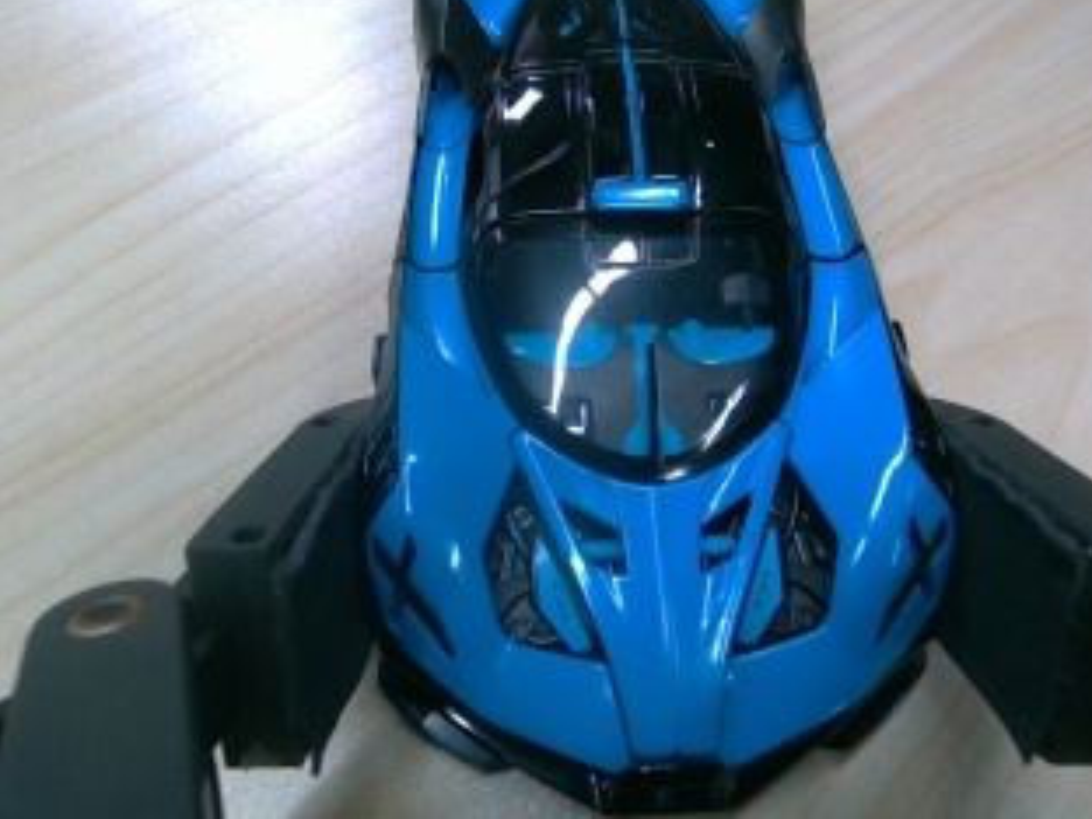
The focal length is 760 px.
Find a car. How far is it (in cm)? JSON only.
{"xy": [659, 523], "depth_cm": 7.3}
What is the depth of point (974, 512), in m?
0.076
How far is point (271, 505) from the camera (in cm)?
7.0
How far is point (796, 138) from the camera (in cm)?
9.4
